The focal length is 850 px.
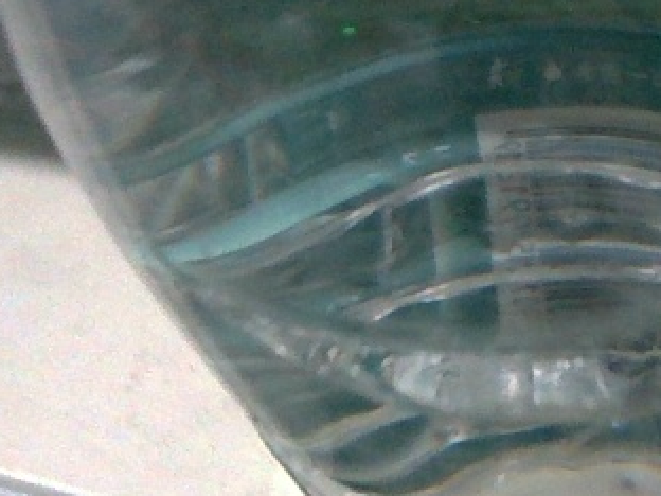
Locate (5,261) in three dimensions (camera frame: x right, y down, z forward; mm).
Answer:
(-104, 4, 296)

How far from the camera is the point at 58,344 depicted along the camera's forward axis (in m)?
0.269

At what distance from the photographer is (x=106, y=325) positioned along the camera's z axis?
0.885 ft

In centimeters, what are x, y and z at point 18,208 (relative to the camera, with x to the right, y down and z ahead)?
(-10.5, -1.4, 31.2)

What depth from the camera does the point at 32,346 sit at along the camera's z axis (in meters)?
0.270

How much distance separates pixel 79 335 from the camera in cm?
26.9

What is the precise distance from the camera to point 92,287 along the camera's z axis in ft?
0.922

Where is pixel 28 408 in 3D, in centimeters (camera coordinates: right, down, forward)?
(-8.3, 4.5, 25.6)

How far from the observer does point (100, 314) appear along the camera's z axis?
0.895 ft

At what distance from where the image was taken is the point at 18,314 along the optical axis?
0.280m

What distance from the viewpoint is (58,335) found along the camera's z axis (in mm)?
271

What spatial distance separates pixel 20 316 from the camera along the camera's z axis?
10.99 inches
